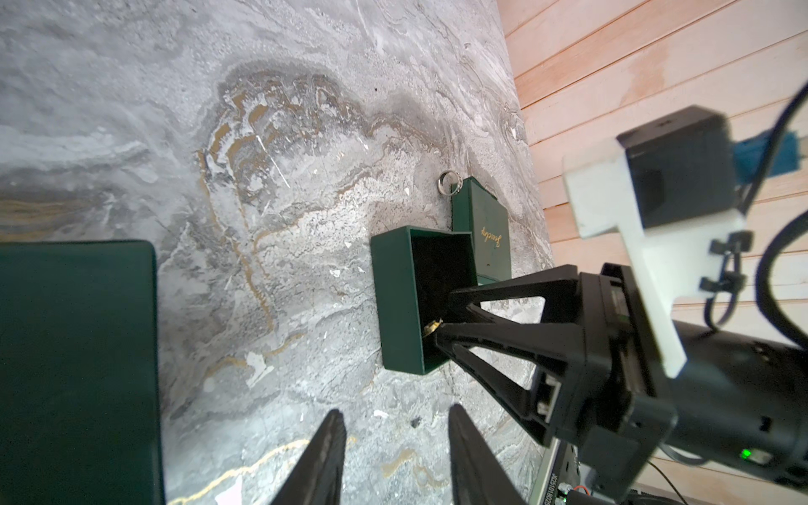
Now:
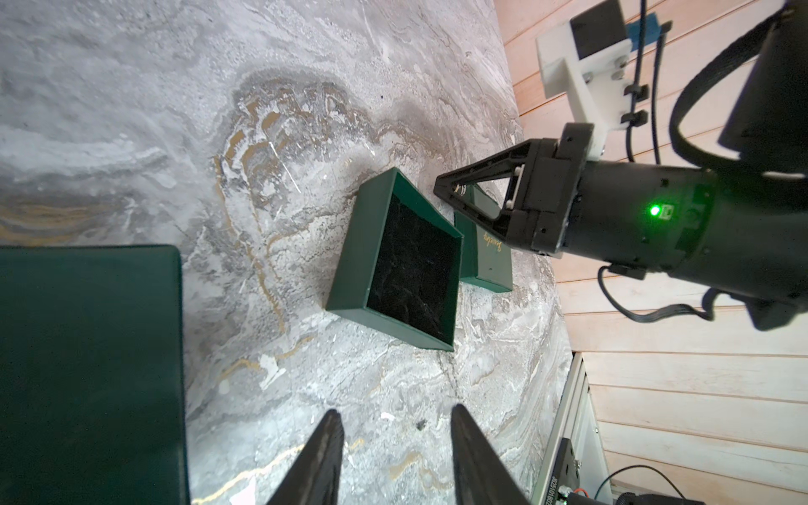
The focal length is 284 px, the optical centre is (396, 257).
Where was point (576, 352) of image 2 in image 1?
hidden
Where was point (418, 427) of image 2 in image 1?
[412, 424]
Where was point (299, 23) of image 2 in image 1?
[288, 13]
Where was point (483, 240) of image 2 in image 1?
[480, 236]
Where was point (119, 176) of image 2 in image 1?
[97, 170]
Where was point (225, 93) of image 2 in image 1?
[209, 86]
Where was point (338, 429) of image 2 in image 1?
on the gripper
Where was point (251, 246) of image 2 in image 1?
[238, 242]
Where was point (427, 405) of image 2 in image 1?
[422, 402]
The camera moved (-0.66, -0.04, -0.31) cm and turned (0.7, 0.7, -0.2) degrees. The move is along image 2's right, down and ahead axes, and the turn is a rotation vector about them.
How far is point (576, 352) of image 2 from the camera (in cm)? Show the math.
In image 1: hidden, so can't triangulate
Estimated depth ≈ 58.0 cm
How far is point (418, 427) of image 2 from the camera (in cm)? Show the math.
In image 1: (412, 424)
Lens distortion: small, but non-square pixels can throw off triangulation
Estimated depth ≈ 19.4 cm
